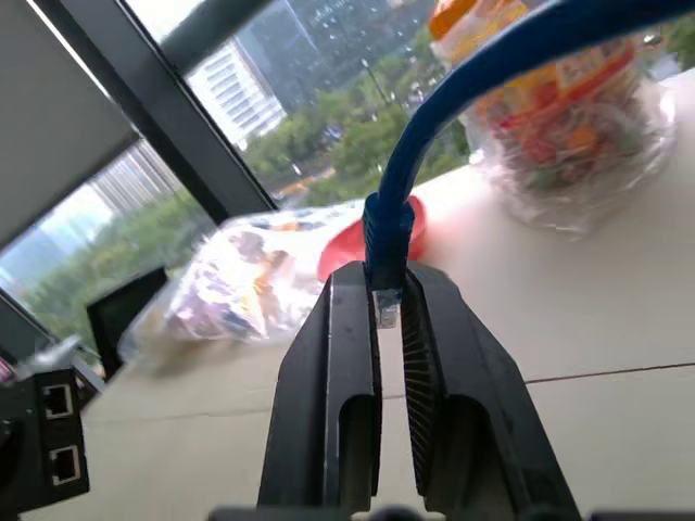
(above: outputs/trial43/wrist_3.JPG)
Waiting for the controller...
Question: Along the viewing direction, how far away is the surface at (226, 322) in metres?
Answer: 0.557

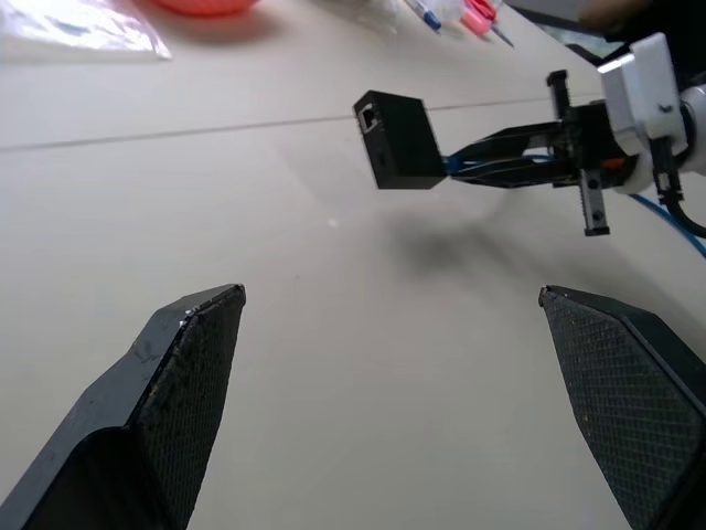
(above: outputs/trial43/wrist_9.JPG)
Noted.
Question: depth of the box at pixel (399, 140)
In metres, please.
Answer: 0.239

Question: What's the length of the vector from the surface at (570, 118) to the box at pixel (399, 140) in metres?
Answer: 0.099

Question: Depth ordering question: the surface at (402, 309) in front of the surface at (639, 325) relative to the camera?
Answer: no

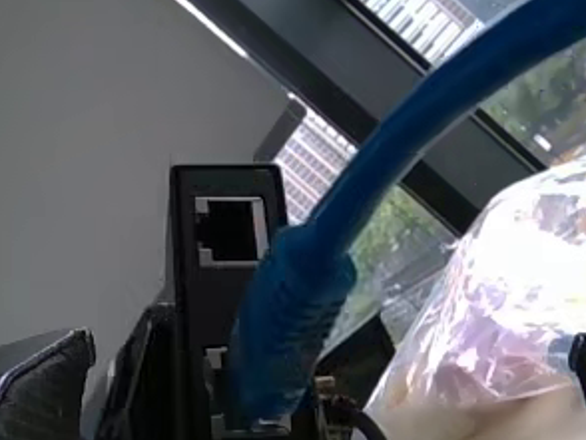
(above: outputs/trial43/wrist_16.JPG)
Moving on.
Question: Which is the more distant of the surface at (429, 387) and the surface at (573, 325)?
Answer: surface at (429, 387)

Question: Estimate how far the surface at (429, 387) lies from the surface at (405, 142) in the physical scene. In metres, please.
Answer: 0.553

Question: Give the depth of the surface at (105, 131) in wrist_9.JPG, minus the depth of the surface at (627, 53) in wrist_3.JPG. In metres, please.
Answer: -0.059

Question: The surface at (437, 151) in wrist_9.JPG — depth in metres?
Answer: 0.256

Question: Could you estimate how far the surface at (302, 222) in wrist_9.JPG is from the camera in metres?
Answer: 0.250

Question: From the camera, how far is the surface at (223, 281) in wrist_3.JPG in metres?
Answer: 0.631

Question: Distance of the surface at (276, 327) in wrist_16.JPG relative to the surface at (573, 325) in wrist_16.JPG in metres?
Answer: 0.461

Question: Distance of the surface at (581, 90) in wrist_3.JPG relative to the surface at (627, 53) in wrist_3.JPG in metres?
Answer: 0.036

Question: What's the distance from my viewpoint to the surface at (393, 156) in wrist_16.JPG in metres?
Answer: 0.072

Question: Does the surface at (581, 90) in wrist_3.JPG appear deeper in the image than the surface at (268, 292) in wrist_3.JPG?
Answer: no

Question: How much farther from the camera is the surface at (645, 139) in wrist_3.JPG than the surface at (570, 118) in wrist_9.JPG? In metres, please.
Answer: 0.076

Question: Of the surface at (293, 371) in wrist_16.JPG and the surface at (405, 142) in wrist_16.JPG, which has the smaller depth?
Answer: surface at (405, 142) in wrist_16.JPG

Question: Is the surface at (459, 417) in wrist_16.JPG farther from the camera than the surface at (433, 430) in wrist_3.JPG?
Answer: yes

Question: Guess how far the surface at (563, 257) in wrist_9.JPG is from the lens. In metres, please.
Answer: 0.307

